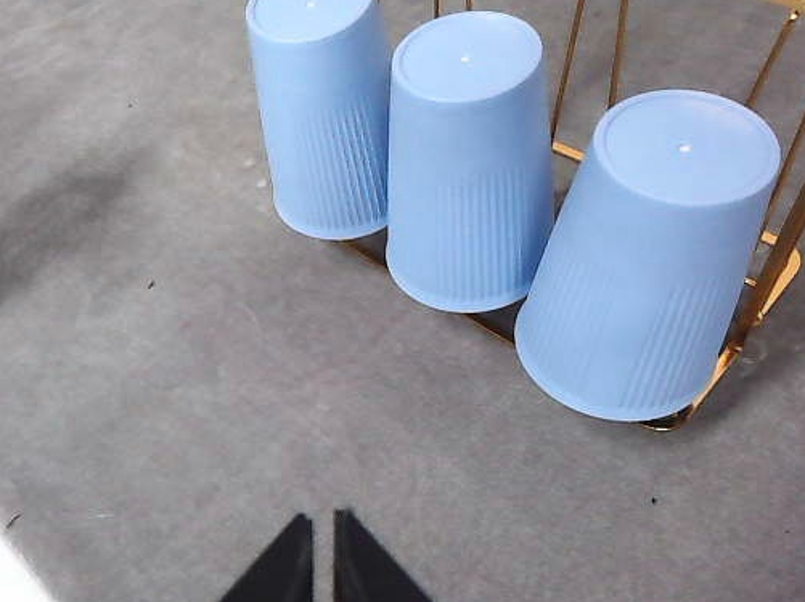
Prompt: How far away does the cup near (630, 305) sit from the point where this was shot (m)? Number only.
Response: 0.249

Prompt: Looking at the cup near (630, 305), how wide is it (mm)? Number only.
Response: 63

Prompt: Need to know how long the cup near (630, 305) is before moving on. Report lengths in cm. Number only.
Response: 12.3

